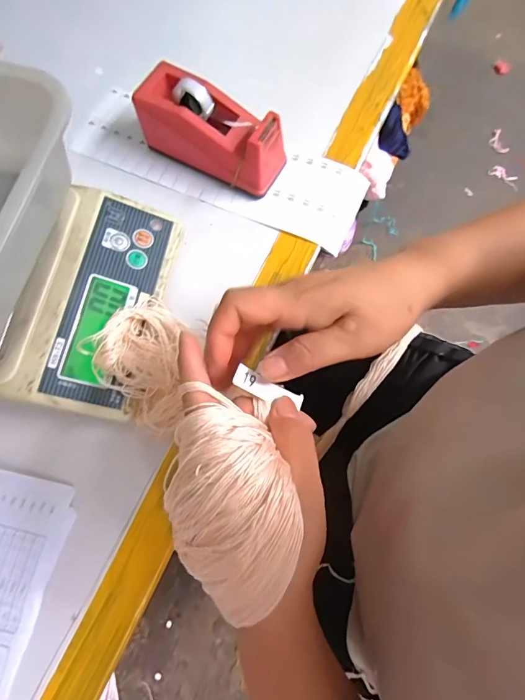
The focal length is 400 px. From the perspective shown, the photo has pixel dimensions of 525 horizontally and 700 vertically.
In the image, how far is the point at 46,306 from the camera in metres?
0.339

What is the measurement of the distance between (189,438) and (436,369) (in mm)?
362

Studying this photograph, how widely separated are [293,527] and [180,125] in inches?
15.02

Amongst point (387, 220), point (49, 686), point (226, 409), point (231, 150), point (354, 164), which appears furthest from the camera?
point (387, 220)

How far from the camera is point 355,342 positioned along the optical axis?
233 millimetres

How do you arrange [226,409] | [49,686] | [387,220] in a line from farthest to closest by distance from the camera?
1. [387,220]
2. [49,686]
3. [226,409]

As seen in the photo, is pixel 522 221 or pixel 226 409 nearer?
pixel 226 409

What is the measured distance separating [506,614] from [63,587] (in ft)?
1.045

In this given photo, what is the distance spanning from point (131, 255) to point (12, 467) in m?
0.217

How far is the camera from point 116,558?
1.084 ft

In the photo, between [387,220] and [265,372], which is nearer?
[265,372]

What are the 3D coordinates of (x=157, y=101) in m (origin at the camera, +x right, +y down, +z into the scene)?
(-0.103, -0.245, 0.394)

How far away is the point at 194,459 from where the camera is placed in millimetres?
206

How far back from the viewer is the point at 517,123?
4.147 ft

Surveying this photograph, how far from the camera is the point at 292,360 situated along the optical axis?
234 mm

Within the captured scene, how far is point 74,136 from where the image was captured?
46.8 cm

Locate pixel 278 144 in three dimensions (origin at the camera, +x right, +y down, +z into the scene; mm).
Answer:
(16, -210, 408)

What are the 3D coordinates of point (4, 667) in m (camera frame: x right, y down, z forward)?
(-0.199, 0.245, 0.309)

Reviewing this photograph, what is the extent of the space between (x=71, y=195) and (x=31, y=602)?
347mm

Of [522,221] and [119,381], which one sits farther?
[119,381]

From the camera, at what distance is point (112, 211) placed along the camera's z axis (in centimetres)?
37.3

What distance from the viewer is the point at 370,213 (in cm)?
115.9

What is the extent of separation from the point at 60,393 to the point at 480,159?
4.598ft
